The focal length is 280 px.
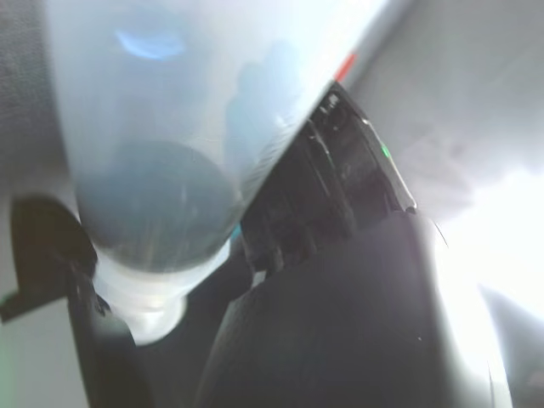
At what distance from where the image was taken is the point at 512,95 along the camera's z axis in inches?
11.94

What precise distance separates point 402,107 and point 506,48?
116 millimetres

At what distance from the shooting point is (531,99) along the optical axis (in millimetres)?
298

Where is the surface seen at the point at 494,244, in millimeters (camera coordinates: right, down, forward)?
(331, 52, 439)

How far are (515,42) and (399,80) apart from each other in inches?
4.52

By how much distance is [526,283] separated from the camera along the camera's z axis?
1.509ft

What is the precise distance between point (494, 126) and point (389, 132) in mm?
122

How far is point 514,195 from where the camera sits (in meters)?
0.377

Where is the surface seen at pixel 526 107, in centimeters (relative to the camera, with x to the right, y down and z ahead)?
(26.9, -11.8, 30.5)

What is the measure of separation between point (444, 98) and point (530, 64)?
8.4cm

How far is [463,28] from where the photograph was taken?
280 mm

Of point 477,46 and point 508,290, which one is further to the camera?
point 508,290

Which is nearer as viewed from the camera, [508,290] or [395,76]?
[395,76]

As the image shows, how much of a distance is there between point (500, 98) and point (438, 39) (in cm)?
9.8

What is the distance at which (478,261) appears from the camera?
474 mm

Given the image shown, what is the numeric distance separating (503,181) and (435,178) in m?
0.083

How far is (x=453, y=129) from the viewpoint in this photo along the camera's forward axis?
353mm

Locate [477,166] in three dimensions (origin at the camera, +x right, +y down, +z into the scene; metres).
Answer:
(0.256, -0.061, 0.371)

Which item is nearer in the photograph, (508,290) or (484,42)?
(484,42)

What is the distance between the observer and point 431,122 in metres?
0.359

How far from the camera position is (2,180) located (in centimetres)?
11.0
